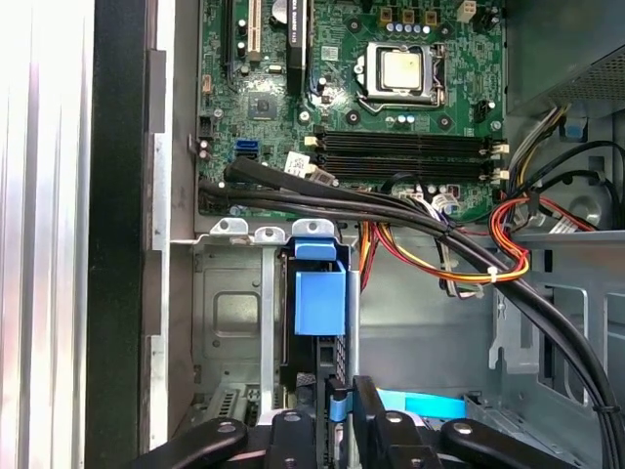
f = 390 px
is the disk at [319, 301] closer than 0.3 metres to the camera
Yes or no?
yes
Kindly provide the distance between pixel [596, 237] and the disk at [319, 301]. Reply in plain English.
The disk at [319, 301] lies at a distance from pixel [596, 237] of about 0.169 metres.
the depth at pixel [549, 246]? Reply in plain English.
The range from the camera to pixel [549, 246] is 0.261 metres.
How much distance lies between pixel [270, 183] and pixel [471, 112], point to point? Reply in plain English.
The vector from pixel [270, 183] to pixel [471, 112] has a length of 0.188 metres.
